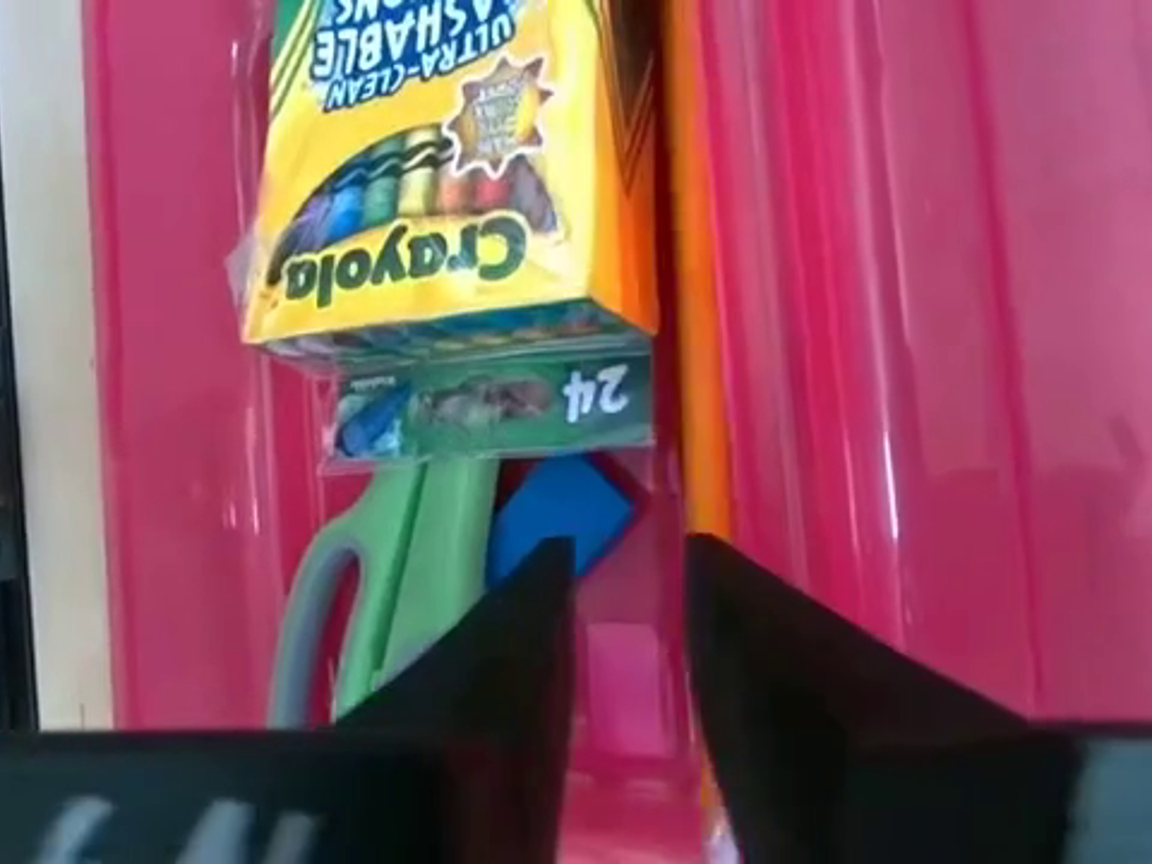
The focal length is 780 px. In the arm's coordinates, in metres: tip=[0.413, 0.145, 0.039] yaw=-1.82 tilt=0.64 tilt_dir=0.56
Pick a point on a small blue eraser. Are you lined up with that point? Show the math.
Small blue eraser: at (565, 514)
Going straight down, the gripper lands at: (712, 546)
Gap right in the picture ≈ -0.023 m
Gap up in the picture ≈ 0.005 m
Picture right, in the arm's axes = (cos(yaw), sin(yaw)) = (cos(-1.82), sin(-1.82)) = (-0.247, -0.969)
Picture up, in the arm's axes = (-sin(yaw), cos(yaw)) = (0.969, -0.247)
Move = gap right × picture right + gap up × picture up = -0.023 × (-0.247, -0.969) + 0.005 × (0.969, -0.247) = (0.011, 0.021) m
Target = tip + move = (0.413, 0.145) + (0.011, 0.021) = (0.424, 0.166) m
Length of the move = √(0.011² + 0.021²) = 0.024 m
Lined up (within 0.02 m)? 0.024 ≥ 0.02, so no
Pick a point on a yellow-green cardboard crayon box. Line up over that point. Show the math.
Yellow-green cardboard crayon box: at (447, 178)
Going straight down, the gripper lands at: (712, 546)
Gap right in the picture ≈ -0.028 m
Gap up in the picture ≈ 0.057 m
Picture right, in the arm's axes = (cos(yaw), sin(yaw)) = (cos(-1.82), sin(-1.82)) = (-0.247, -0.969)
Picture up, in the arm's axes = (-sin(yaw), cos(yaw)) = (0.969, -0.247)
Move = gap right × picture right + gap up × picture up = -0.028 × (-0.247, -0.969) + 0.057 × (0.969, -0.247) = (0.062, 0.013) m
Target = tip + move = (0.413, 0.145) + (0.062, 0.013) = (0.475, 0.158) m
Length of the move = √(0.062² + 0.013²) = 0.063 m
Lined up before the move (within 0.02 m)? 0.063 ≥ 0.02, so no
